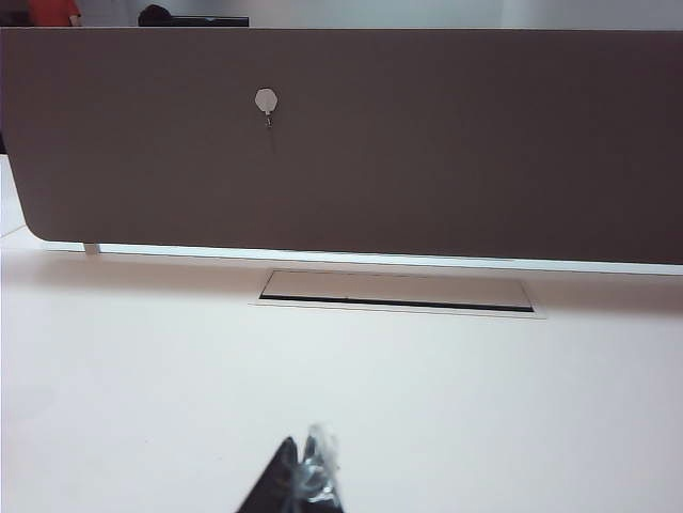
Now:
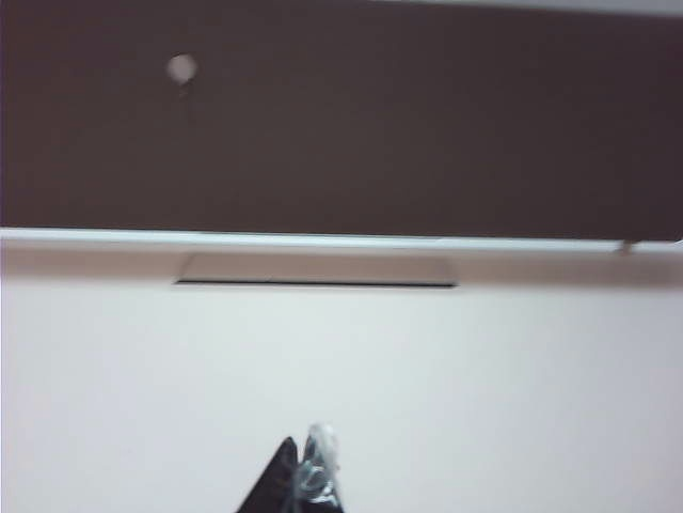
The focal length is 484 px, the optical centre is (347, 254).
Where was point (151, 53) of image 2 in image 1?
[238, 88]
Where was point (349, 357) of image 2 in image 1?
[420, 378]
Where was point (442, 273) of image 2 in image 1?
[515, 294]
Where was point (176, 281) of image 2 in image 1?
[258, 297]
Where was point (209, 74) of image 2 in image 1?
[290, 104]
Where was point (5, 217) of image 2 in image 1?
[110, 235]
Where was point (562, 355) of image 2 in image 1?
[643, 386]
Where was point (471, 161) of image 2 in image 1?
[546, 181]
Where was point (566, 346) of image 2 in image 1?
[647, 377]
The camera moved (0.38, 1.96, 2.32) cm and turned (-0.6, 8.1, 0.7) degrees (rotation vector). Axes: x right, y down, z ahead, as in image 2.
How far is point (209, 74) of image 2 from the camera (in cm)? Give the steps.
In image 1: (290, 104)
Lens distortion: small
Corrected for the turn = (290, 104) rotated by (0.6, -8.1, -0.7) degrees = (217, 95)
Parallax in y = 95 - 74 = 21 px
Pixels from centre = 95 - 254 = -159 px
Depth = (focal length * move down - pixels from centre * move ahead) / parallax = (484 * 1.96 - (-159) * 2.32) / 21 = (948.64 - (-368.88)) / 21 = 1317.52 / 21 = 62.7 cm
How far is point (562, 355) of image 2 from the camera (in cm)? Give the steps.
In image 1: (643, 386)
Lens distortion: small
Corrected for the turn = (643, 386) rotated by (0.6, -8.1, -0.7) degrees = (557, 368)
Parallax in y = 368 - 355 = 13 px
Pixels from centre = 368 - 254 = 114 px
Depth = (focal length * move down - pixels from centre * move ahead) / parallax = (484 * 1.96 - 114 * 2.32) / 13 = (948.64 - 264.48) / 13 = 684.16 / 13 = 52.6 cm
